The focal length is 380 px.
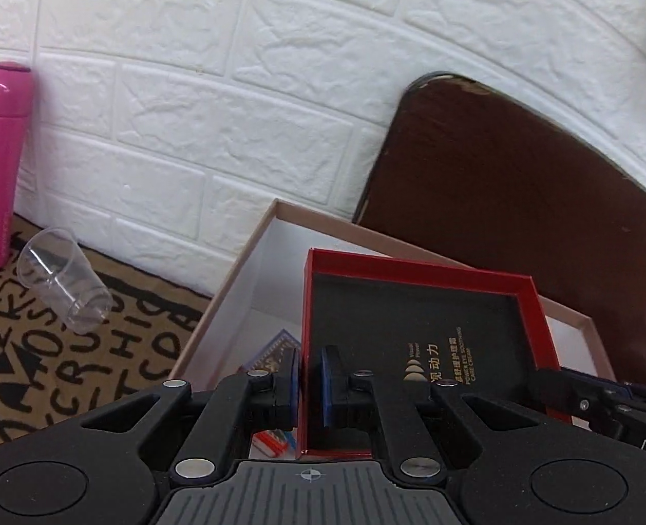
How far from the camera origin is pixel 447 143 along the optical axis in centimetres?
24.0

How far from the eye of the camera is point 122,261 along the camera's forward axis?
0.362 m

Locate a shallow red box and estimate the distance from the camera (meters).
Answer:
(421, 317), 0.189 meters

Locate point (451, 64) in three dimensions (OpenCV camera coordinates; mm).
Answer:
(86, -130, 220)

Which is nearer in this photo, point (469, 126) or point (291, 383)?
point (291, 383)

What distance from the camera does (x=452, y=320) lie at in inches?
7.54

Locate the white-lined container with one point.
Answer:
[240,265]

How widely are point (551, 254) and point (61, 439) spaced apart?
321 millimetres

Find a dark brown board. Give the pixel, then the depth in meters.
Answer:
(523, 198), 0.251 meters

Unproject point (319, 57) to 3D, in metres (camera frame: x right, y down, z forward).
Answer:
(-0.001, -0.137, 0.231)

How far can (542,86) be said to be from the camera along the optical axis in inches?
8.47

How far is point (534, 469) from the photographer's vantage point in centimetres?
5.4

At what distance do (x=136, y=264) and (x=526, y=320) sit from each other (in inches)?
13.85

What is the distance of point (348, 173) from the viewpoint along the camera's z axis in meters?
0.279

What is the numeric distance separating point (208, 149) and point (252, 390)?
0.231 m

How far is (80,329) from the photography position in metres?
0.261

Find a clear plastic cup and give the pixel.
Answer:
(66, 281)

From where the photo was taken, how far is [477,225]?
0.885 feet

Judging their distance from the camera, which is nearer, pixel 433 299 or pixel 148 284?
pixel 433 299

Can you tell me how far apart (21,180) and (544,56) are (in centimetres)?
49.8
